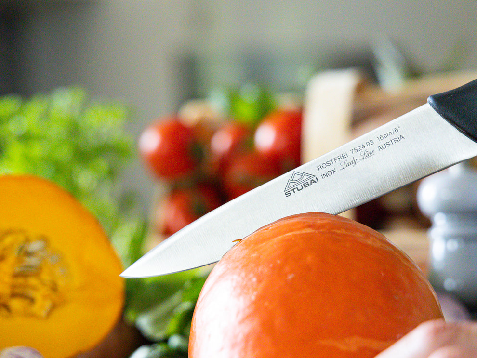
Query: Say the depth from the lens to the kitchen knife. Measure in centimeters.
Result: About 45.6cm.
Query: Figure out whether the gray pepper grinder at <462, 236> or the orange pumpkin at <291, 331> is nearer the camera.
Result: The orange pumpkin is nearer.
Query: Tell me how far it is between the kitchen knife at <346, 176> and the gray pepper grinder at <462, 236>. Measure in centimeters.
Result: That's roughly 14.5cm.
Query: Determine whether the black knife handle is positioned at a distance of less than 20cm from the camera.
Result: No
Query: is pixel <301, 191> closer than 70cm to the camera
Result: Yes
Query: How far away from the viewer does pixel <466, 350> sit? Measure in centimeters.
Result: Its depth is about 34.7cm.
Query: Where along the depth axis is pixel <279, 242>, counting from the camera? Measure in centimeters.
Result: Roughly 39.7cm from the viewpoint.
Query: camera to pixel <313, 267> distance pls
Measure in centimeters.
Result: Depth: 38.4cm.
